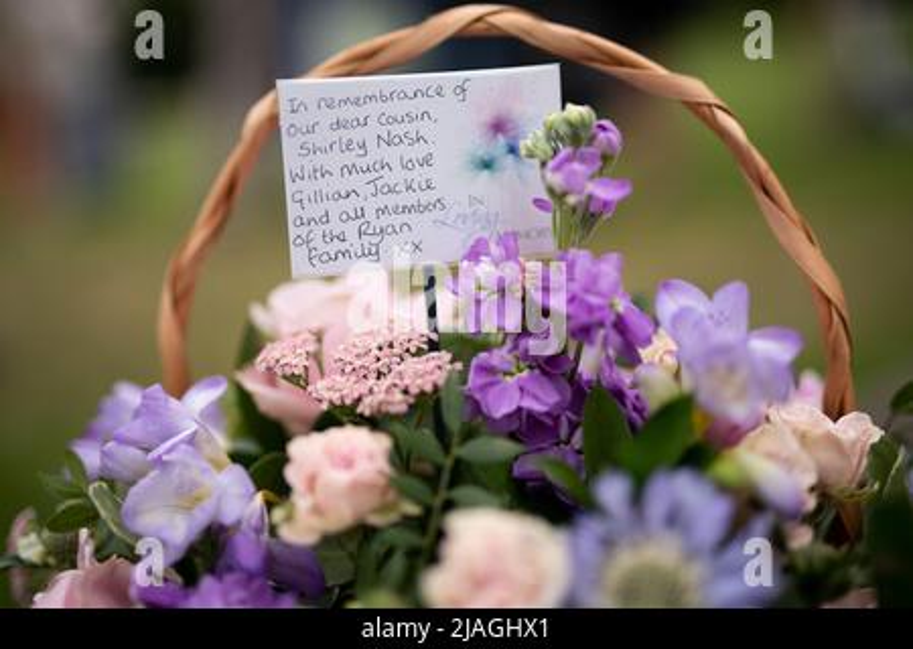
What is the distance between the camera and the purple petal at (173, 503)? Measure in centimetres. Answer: 60.5
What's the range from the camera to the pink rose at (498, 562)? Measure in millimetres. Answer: 530
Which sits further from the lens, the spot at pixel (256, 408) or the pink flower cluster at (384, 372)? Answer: spot at pixel (256, 408)
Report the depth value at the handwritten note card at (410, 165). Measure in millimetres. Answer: 692
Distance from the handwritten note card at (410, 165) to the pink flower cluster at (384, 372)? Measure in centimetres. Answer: 10.8
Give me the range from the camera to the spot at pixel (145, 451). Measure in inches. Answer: 24.8
